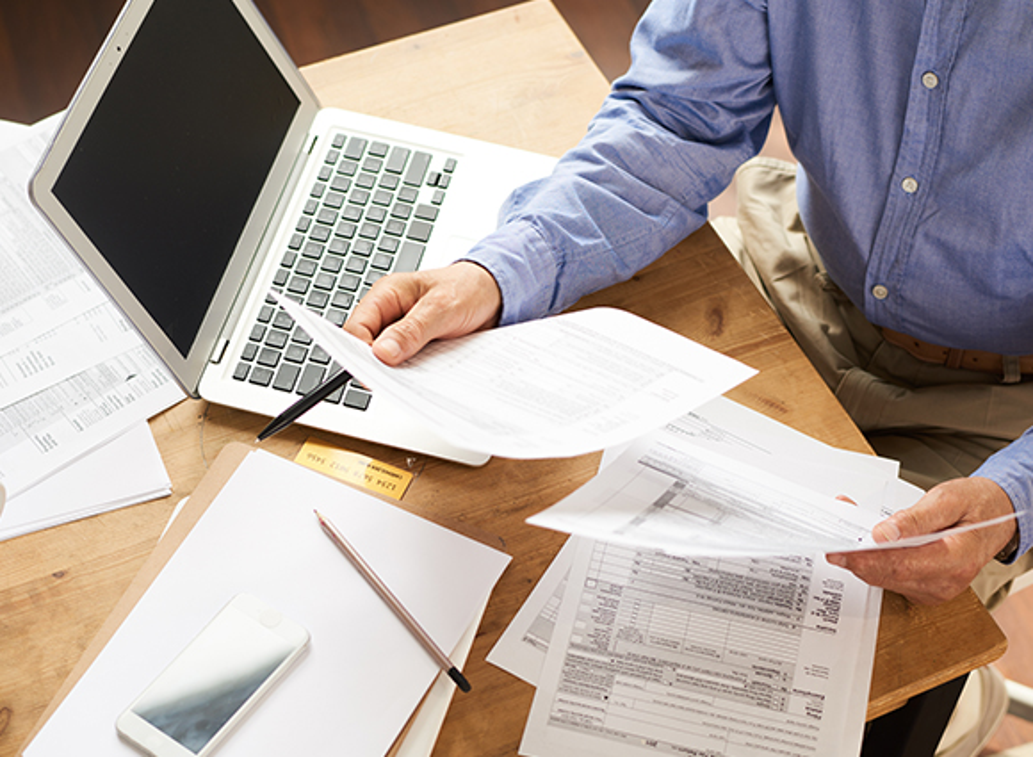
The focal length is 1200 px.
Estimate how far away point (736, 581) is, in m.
0.897
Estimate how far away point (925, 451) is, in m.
1.145
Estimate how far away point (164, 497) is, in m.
0.958
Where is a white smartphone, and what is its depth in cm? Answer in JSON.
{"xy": [214, 681], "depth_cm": 84.6}
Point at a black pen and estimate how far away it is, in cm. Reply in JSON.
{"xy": [305, 405], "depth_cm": 91.8}
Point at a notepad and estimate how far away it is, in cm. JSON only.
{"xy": [310, 594], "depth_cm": 88.7}
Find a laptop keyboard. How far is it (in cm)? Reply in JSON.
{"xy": [344, 255], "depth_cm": 105.3}
